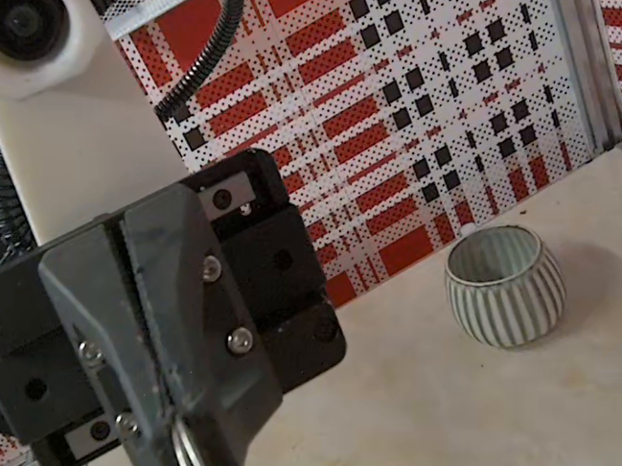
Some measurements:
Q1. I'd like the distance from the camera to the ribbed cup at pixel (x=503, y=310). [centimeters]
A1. Measured from the camera, the ribbed cup at pixel (x=503, y=310) is 55.9 cm away.

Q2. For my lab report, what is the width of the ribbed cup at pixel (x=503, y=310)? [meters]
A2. For the ribbed cup at pixel (x=503, y=310), the width is 0.096 m.

